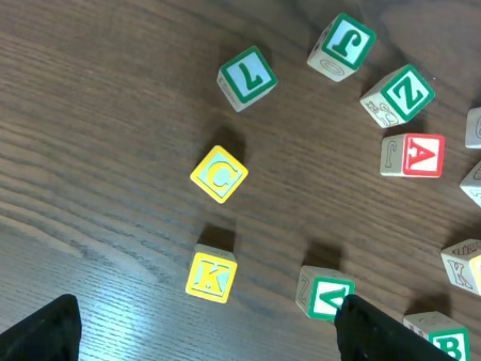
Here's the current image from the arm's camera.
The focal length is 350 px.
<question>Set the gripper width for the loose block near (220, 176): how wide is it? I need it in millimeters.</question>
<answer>That'd be about 31 millimeters.</answer>
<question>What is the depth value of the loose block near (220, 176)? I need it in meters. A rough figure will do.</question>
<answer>It's 0.24 meters away.</answer>
